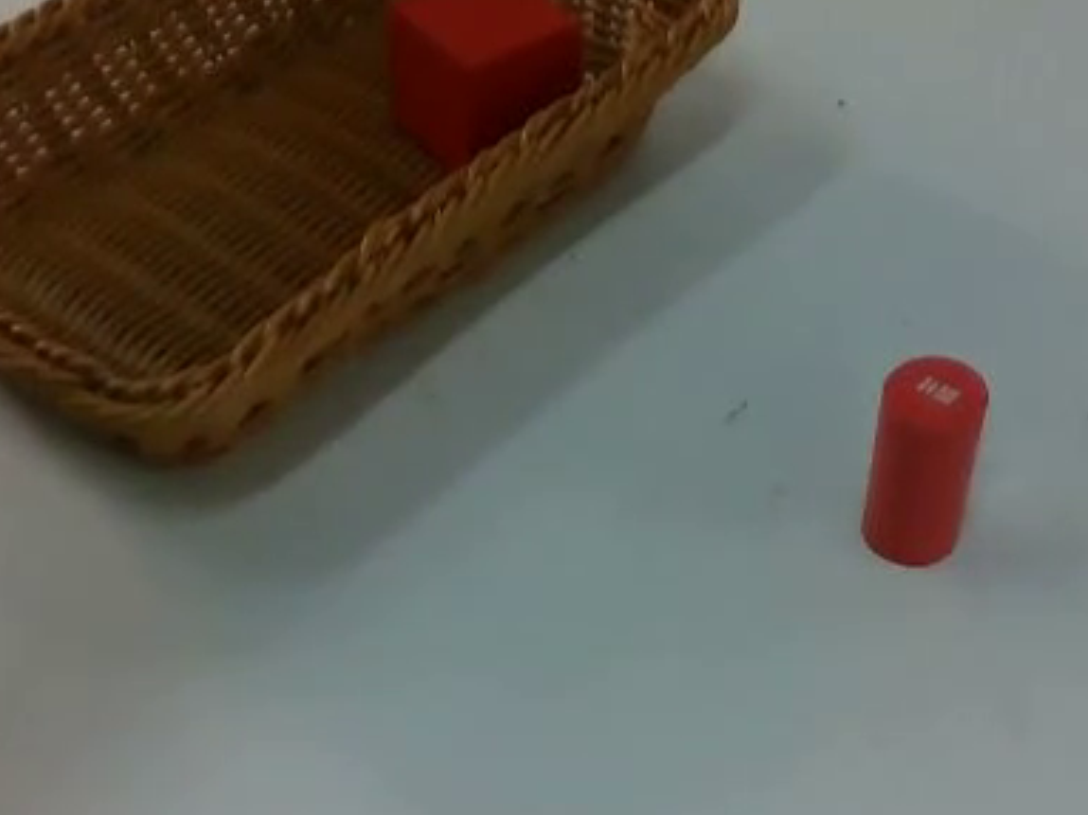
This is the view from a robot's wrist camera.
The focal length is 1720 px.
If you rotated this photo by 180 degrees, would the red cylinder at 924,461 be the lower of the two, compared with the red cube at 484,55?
no
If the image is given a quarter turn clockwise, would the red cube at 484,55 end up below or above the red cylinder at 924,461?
above
